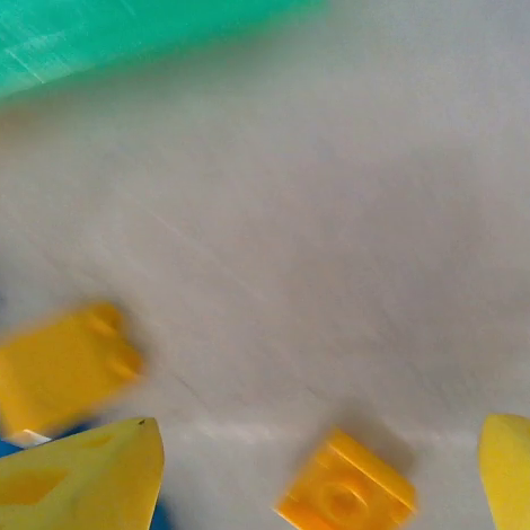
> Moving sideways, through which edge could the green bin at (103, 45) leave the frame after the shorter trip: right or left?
left
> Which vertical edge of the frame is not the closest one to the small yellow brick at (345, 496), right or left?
left
